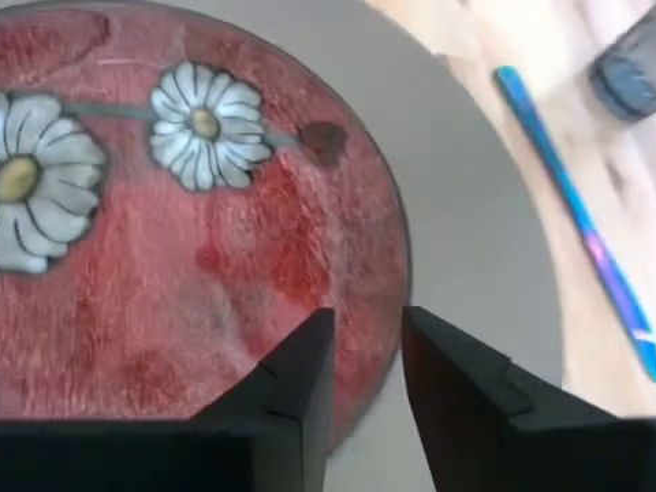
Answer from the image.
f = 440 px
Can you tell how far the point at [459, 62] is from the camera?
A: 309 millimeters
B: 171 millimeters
A: 309 millimeters
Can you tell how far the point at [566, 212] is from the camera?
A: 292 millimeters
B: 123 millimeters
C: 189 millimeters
A: 292 millimeters
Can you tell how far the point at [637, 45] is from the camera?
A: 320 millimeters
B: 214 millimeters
A: 320 millimeters
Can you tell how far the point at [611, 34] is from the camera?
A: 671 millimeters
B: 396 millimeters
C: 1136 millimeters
B: 396 millimeters
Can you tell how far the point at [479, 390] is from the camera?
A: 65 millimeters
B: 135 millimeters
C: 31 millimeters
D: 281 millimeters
A: 65 millimeters
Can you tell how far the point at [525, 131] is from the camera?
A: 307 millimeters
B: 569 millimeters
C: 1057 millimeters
A: 307 millimeters
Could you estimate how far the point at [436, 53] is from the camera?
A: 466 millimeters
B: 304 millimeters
B: 304 millimeters
